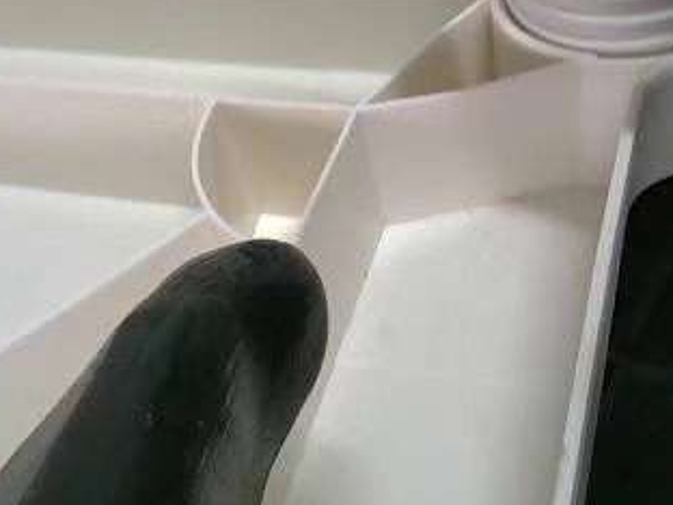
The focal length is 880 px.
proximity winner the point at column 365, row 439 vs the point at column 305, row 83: point at column 365, row 439
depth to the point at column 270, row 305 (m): 0.09
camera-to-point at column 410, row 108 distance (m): 0.17
